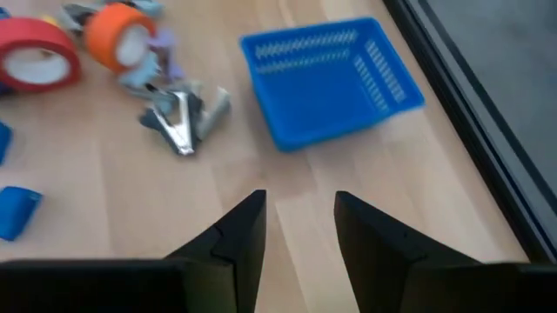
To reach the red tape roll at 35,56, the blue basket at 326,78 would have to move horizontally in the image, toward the left.
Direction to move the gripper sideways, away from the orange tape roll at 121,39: right.
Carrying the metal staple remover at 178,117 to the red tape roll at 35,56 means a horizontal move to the left in the frame.
